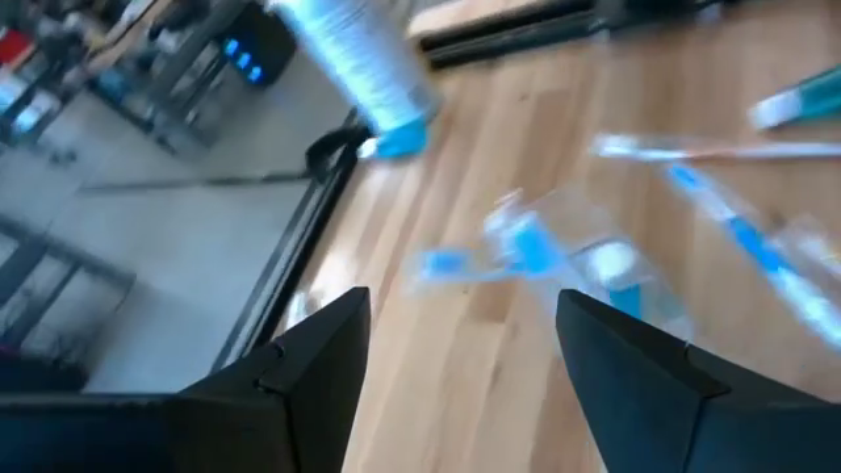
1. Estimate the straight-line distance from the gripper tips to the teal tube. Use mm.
382 millimetres
